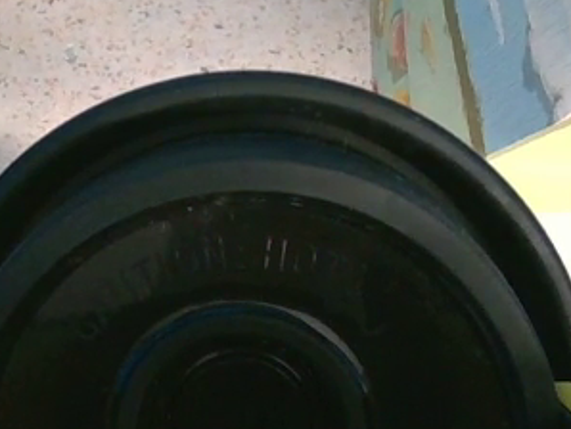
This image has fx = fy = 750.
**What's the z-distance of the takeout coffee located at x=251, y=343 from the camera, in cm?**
8.2cm

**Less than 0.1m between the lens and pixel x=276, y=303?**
Yes

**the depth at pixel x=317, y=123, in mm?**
92mm

